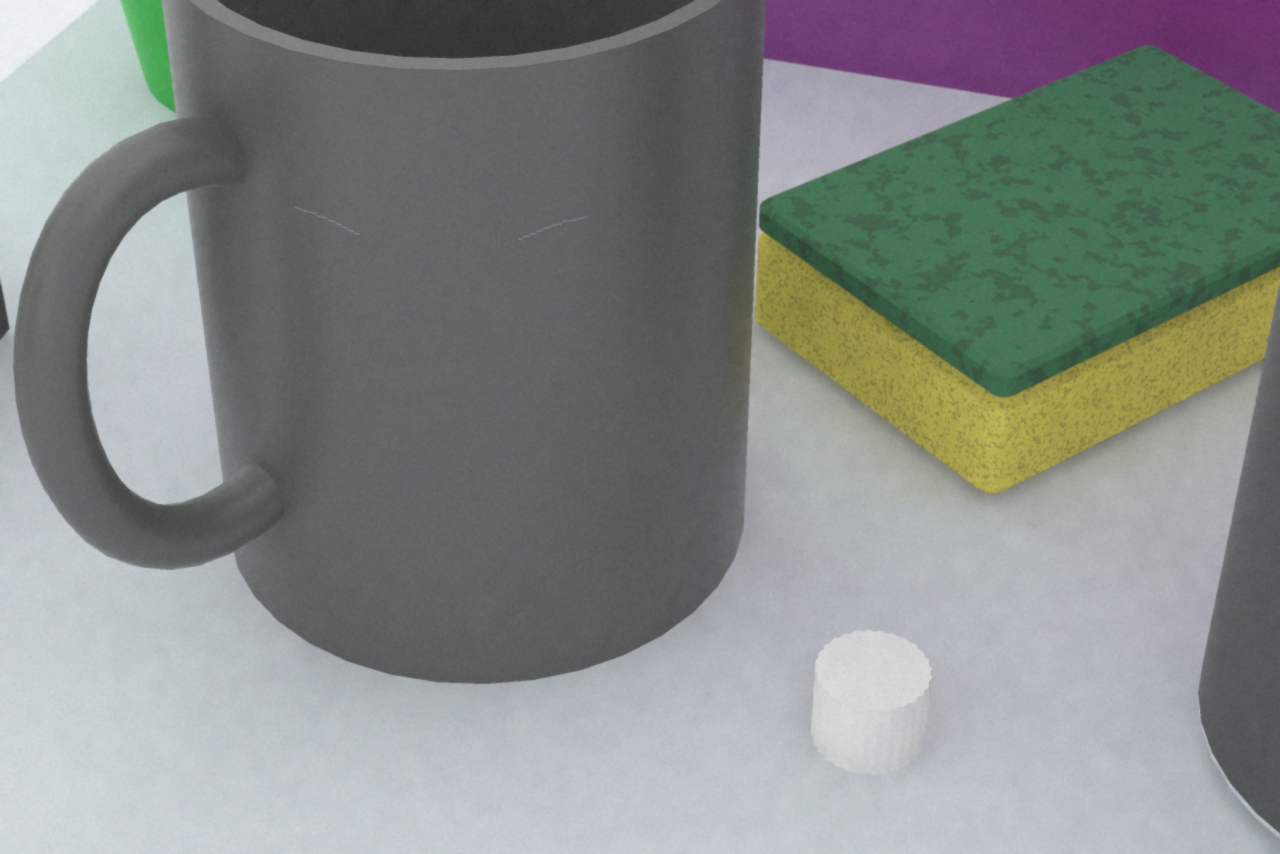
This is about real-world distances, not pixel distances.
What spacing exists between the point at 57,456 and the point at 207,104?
0.053 meters

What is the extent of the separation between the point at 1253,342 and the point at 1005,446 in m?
0.062

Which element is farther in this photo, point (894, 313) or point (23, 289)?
point (894, 313)

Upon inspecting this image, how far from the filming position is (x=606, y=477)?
0.362 m

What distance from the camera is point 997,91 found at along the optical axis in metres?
0.525

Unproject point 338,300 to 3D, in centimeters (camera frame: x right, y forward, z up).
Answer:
(-4.2, 34.0, 1.8)

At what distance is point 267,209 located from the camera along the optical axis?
1.106ft

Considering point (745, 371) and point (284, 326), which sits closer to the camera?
point (284, 326)

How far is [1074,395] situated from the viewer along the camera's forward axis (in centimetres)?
41.4

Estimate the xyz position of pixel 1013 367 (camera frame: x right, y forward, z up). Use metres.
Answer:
(0.061, 0.401, 0.010)

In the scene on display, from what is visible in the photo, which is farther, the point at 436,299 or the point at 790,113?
the point at 790,113

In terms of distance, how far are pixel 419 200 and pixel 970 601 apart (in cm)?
12.4

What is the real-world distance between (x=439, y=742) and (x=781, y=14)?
0.720 feet

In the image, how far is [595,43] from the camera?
0.319 meters

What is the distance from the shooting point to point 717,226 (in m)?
0.352

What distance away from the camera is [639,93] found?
1.066 ft

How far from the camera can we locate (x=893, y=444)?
16.89 inches

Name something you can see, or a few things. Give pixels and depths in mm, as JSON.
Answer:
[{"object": "mug", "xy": [437, 320], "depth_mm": 338}, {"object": "cap", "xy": [870, 702], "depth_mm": 359}]
